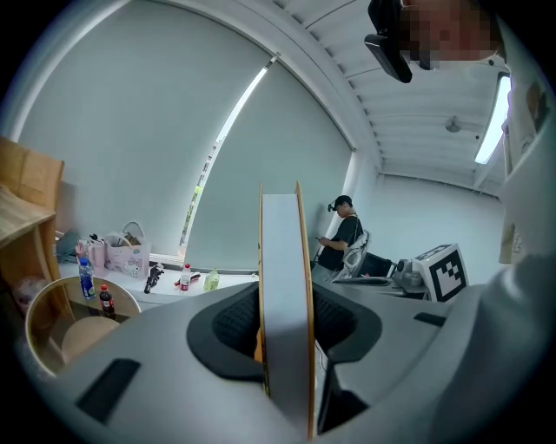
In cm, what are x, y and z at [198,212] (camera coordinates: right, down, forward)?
(-57.0, -5.6, 84.1)

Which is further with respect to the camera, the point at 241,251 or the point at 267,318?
the point at 241,251

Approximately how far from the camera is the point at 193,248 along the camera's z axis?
0.861 meters

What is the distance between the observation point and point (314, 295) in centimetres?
7.8

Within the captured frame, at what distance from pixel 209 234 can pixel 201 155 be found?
57.2cm

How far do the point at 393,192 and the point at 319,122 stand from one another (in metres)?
1.972

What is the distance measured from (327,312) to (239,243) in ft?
3.554

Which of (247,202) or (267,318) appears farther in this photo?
(247,202)

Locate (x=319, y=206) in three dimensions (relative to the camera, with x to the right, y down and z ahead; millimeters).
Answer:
(516, -181, 1638)

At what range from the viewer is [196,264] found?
2.927ft

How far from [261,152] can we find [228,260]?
96.3 centimetres

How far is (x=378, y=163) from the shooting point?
219.7 cm

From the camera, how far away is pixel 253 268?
121.2cm

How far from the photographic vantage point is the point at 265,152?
104.7 centimetres

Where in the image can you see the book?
[284,286]

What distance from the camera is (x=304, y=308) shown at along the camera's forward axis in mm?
73

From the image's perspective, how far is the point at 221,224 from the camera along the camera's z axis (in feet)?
3.125

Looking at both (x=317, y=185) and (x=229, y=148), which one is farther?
(x=317, y=185)
